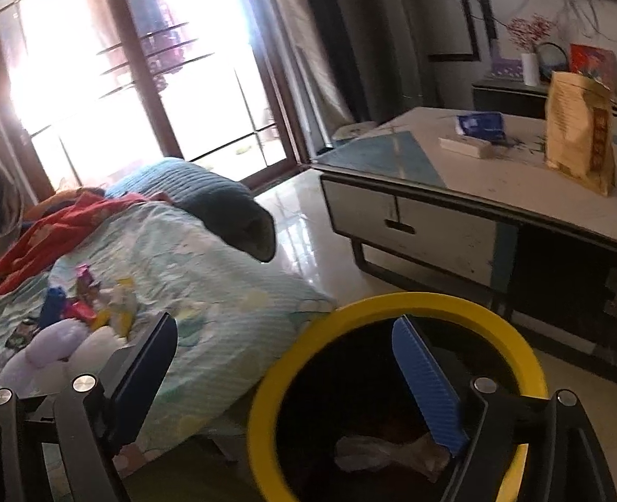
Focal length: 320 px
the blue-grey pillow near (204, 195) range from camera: 37 inches
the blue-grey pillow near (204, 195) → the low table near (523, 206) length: 34 inches
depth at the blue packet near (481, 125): 33 inches
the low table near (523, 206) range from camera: 22 inches
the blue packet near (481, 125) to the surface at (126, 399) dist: 41 inches
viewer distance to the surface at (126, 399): 3 inches
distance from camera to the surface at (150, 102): 61 inches
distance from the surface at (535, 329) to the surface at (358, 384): 26 inches
